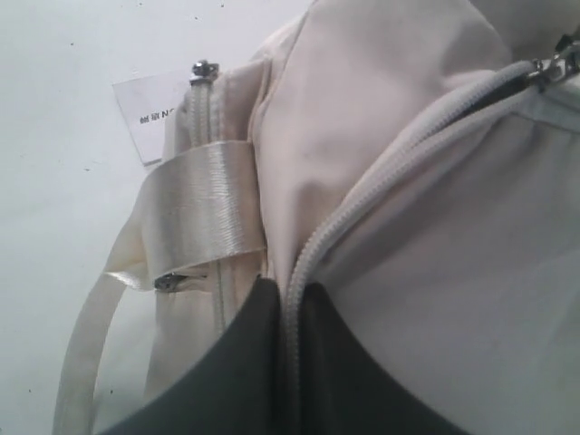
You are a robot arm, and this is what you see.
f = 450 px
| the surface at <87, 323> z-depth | 25.3 cm |
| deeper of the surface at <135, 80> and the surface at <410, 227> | The surface at <135, 80> |
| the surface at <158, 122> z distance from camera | 33.3 cm |
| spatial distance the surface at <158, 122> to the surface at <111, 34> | 9.0 cm |
